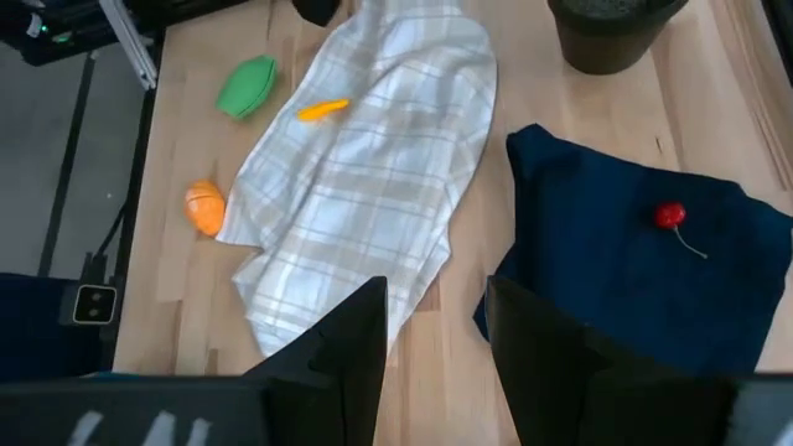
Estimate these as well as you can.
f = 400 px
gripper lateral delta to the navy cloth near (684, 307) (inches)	right by 8.4
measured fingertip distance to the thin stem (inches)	12.3
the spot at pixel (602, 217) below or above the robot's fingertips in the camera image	above
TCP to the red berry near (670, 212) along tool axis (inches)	8.4
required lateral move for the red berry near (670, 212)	right
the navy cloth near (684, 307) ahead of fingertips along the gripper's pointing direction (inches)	7.1
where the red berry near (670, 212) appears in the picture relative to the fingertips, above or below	above
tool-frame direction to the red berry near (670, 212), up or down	down
